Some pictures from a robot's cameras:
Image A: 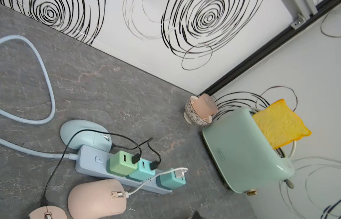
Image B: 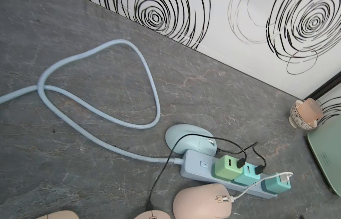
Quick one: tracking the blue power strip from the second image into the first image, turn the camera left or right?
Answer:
Left
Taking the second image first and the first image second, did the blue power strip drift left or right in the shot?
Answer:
Left
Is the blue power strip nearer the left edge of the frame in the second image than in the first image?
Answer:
No
